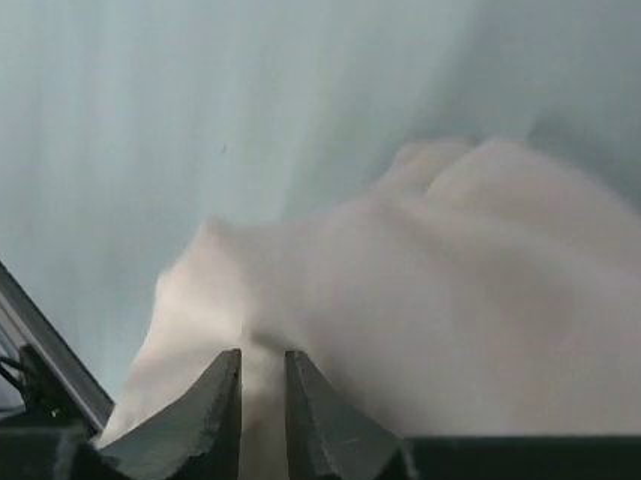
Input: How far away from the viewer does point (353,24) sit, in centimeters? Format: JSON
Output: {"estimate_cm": 23.6}
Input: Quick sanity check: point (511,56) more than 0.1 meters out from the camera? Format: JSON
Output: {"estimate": true}
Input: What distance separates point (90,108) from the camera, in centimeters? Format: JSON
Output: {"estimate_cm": 39.9}
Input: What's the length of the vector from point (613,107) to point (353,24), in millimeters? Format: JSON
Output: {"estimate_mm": 102}
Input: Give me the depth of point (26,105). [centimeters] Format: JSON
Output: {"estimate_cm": 47.3}
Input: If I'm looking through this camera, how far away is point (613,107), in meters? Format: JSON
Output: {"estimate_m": 0.182}
